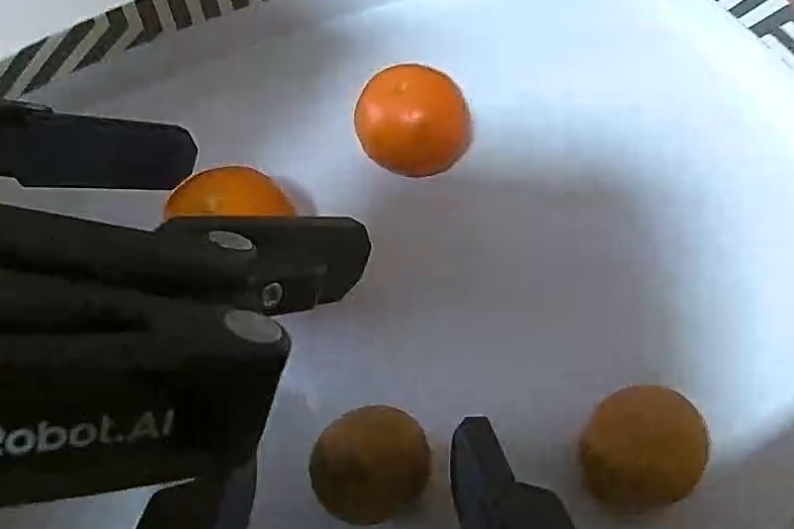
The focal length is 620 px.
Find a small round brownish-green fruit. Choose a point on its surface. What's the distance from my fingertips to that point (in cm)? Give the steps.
Where the fingertips would meet: pixel (347, 450), depth ≈ 12.9 cm
Small round brownish-green fruit: pixel (368, 461), depth ≈ 11.6 cm
Ahead = object depth − fingertip depth = 11.6 − 12.9 = -1.3 cm
Right of the fingertips ≈ 0.4 cm
Down from the fingertips ≈ -0.2 cm
Distance = √(ahead² + right² + down²) = √((-1.3)² + 0.4² + (-0.2)²) = 1.4 cm
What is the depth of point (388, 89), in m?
0.17
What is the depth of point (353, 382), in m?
0.15
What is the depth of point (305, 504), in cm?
13.2
